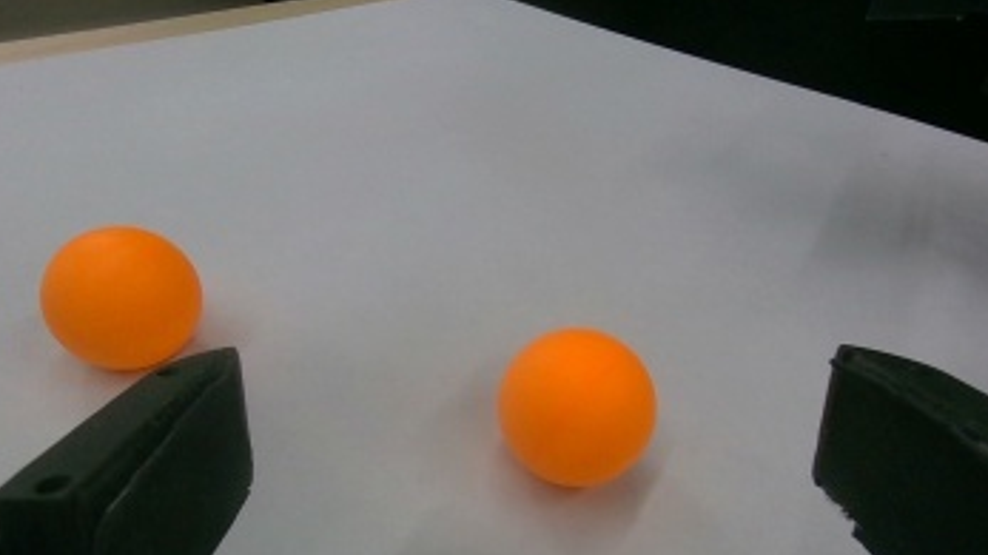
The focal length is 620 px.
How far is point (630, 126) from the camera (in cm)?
36.4
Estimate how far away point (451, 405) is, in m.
0.18
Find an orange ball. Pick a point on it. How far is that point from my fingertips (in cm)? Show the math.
Where the fingertips would meet: pixel (519, 374), depth ≈ 11.4 cm
Orange ball: pixel (121, 291), depth ≈ 16.0 cm
Ahead = object depth - fingertip depth = 16.0 - 11.4 = 4.6 cm
Right of the fingertips ≈ -9.9 cm
Down from the fingertips ≈ -1.8 cm
Total distance = √(ahead² + right² + down²) = √(4.6² + (-9.9)² + (-1.8)²) = 11.1 cm
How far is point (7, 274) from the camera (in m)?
0.20
